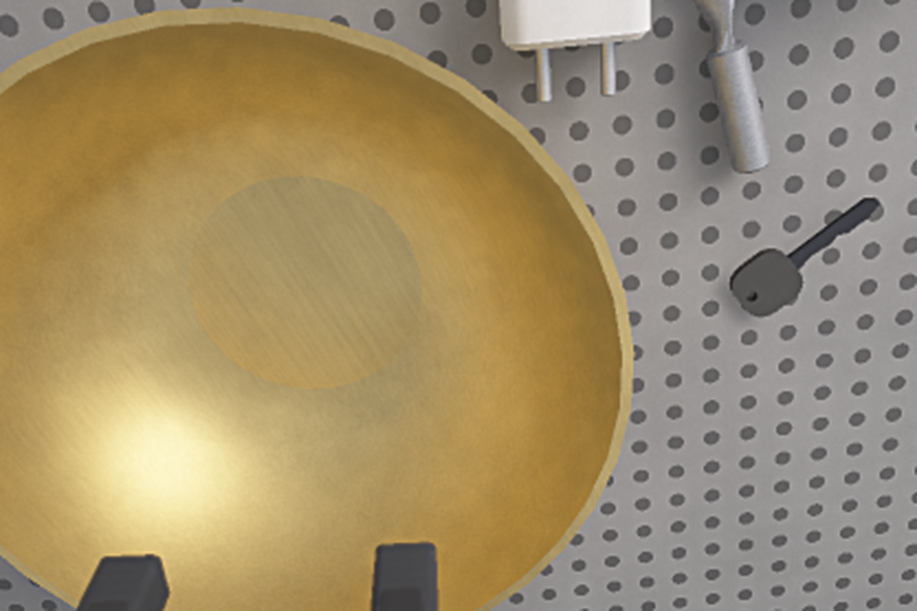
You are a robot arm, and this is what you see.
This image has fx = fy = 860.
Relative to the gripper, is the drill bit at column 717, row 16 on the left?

No

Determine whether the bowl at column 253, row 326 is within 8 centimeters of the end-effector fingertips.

No

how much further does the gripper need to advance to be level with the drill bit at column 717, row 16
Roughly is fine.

About 17 centimeters

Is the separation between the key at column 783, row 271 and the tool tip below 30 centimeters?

Yes

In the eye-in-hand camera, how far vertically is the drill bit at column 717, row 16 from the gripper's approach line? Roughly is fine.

Up by 5 centimeters

